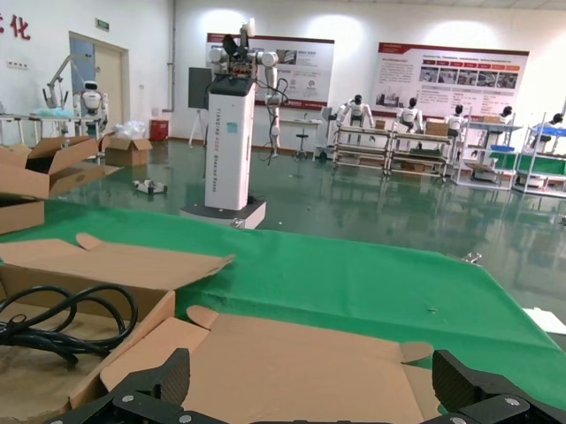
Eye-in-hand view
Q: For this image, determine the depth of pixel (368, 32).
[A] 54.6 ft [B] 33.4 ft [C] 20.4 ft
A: C
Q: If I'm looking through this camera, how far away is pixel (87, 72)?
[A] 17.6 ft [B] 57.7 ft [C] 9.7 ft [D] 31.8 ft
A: A
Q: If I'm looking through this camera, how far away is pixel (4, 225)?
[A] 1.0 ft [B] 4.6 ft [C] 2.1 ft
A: C
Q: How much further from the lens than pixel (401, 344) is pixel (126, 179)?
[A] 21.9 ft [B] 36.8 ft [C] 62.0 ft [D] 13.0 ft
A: D
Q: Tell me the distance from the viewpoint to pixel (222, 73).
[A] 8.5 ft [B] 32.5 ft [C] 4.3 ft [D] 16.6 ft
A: A
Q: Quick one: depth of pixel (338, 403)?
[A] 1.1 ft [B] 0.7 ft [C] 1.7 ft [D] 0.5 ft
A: A
